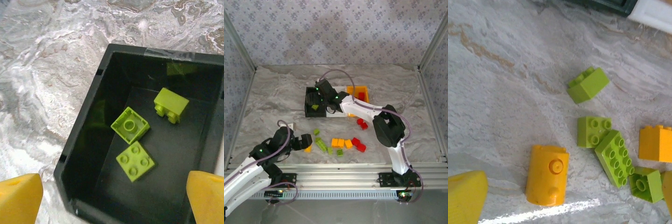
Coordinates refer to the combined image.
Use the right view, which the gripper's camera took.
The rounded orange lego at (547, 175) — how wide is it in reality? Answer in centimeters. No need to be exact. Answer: 4 cm
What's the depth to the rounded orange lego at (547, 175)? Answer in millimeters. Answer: 152 mm
